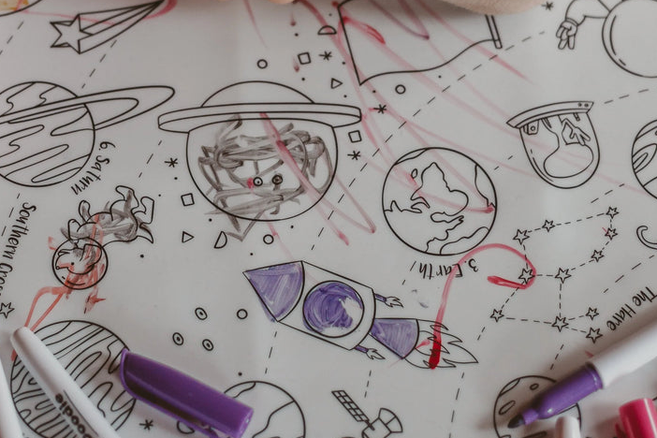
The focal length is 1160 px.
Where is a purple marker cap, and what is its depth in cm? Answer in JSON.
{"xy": [183, 397], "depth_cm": 43.9}
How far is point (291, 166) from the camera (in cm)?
47.8
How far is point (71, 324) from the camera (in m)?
0.453
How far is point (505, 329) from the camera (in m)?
0.452
